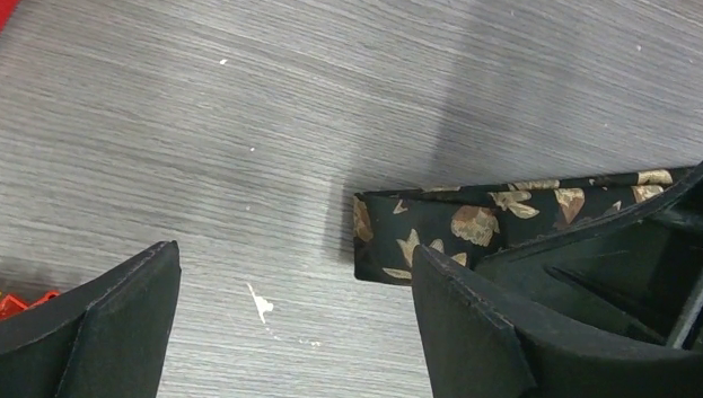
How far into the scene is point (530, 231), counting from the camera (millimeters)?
That's 294 millimeters.
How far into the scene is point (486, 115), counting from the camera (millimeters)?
That's 292 millimeters.
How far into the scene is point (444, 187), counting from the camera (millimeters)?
That's 286 millimeters.
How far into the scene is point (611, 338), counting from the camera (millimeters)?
That's 81 millimeters.
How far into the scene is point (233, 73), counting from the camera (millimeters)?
That's 238 millimeters.
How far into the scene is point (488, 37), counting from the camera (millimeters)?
That's 287 millimeters.
